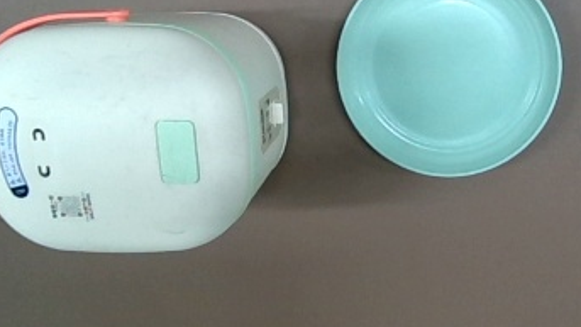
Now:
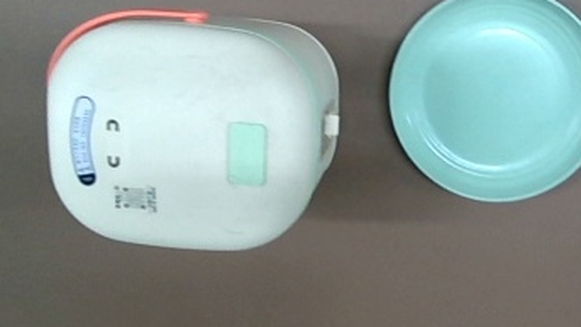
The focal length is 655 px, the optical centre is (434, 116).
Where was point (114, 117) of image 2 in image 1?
[38, 126]
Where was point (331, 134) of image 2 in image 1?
[276, 123]
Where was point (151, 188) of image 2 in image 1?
[85, 195]
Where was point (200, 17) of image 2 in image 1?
[121, 16]
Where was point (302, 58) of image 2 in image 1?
[231, 48]
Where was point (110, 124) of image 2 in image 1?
[36, 133]
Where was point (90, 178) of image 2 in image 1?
[23, 190]
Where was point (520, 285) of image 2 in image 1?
[493, 258]
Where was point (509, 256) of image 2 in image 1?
[478, 230]
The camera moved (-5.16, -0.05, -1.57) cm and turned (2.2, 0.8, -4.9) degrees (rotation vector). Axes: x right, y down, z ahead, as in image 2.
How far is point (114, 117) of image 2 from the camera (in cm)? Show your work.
Match in image 1: (38, 126)
Lens distortion: small
With the camera's turn undone = (38, 126) rotated by (-2.2, -0.8, 4.9) degrees = (25, 117)
Parallax in x = 25 - 114 = -89 px
Pixels from centre = 25 - 434 = -409 px
Depth = (focal length * move right - pixels from centre * move ahead) / parallax = (655 * (-5.16) - (-409) * (-1.57)) / (-89) = (-3379.8 - 642.13) / (-89) = -4021.93 / (-89) = 45.2 cm
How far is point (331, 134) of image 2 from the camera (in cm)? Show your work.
Match in image 1: (276, 123)
Lens distortion: small
With the camera's turn undone = (276, 123) rotated by (-2.2, -0.8, 4.9) degrees = (265, 134)
Parallax in x = 265 - 331 = -66 px
Pixels from centre = 265 - 434 = -169 px
Depth = (focal length * move right - pixels from centre * move ahead) / parallax = (655 * (-5.16) - (-169) * (-1.57)) / (-66) = (-3379.8 - 265.33) / (-66) = -3645.13 / (-66) = 55.2 cm
